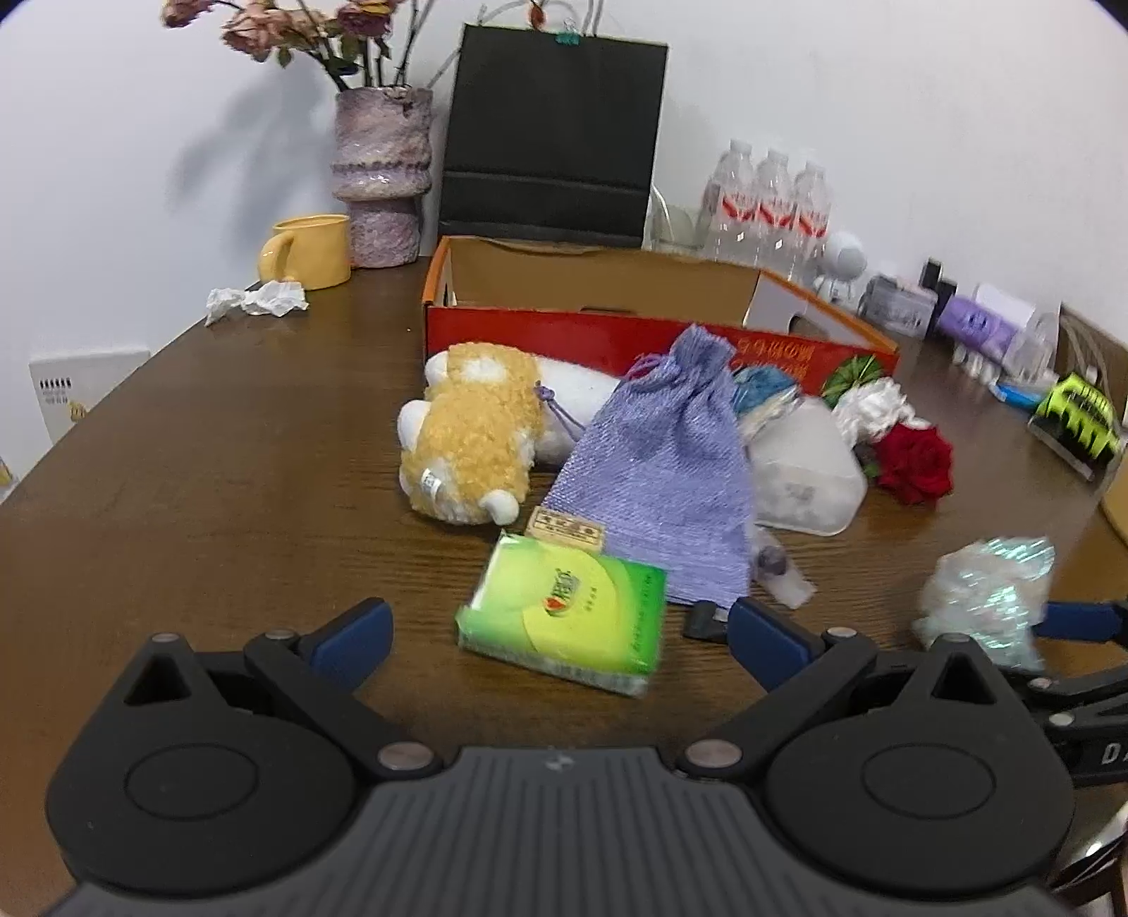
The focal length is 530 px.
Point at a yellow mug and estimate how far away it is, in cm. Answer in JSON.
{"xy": [307, 250], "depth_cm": 49.6}
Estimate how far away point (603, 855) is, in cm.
4.3
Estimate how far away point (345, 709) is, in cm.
6.8
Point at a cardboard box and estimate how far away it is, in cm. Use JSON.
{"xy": [519, 278], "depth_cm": 47.8}
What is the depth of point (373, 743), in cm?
6.1
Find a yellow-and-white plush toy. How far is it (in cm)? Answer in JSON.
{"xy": [471, 441], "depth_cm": 20.4}
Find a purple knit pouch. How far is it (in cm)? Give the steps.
Position in the image: (660, 469)
Edges: (606, 402), (752, 510)
Apparent size = √((752 - 606)² + (510 - 402)²) = 182 px
True size ≈ 8.4 cm
Depth = focal length · true size / apparent size = 530 · 8.4 / 182 = 24.5 cm
